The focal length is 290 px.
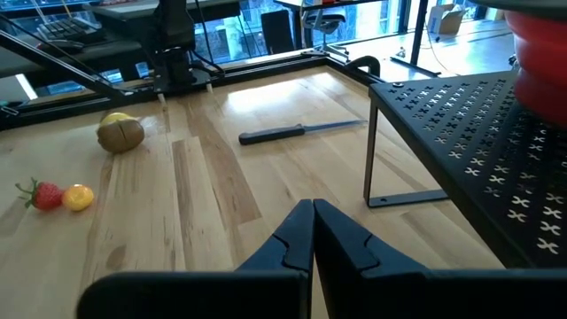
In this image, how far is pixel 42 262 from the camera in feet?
0.950

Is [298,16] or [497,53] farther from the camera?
[497,53]

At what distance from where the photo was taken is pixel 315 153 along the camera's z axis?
0.420 m

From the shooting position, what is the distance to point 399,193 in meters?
0.338

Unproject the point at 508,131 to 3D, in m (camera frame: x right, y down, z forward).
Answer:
(0.135, -0.017, 0.174)

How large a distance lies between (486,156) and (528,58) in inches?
2.40

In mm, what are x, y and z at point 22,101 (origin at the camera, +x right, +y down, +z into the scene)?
(-610, -133, 649)

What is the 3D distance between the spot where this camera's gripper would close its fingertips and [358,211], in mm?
224

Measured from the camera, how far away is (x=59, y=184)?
1.316 feet

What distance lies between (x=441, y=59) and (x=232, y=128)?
145.73 inches

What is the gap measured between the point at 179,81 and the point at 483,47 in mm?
4356

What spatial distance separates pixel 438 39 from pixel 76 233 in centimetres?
475.2

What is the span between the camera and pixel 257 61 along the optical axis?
2.599 ft

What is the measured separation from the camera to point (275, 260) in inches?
2.40

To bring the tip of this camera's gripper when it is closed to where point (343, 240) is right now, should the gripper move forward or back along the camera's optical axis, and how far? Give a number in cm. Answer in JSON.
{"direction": "back", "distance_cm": 3.8}

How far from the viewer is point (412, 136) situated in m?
0.185

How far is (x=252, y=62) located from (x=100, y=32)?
53.6cm

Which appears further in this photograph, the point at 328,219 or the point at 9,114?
the point at 9,114

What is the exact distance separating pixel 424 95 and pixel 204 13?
3.141ft

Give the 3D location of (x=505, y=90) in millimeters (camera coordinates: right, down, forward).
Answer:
(170, -54, 223)

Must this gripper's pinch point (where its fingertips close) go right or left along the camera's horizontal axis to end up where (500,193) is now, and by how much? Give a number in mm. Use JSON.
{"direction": "right", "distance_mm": 88}

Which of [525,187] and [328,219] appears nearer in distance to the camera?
[328,219]

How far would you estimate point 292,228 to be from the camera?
0.257ft

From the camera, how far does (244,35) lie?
3.415m

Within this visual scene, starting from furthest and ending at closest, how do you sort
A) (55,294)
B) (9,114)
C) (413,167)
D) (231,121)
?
(9,114) → (231,121) → (413,167) → (55,294)

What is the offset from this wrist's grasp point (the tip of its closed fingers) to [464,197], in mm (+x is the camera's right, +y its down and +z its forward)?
(73, -1, 27)

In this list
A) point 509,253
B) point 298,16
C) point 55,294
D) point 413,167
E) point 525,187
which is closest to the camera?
point 509,253
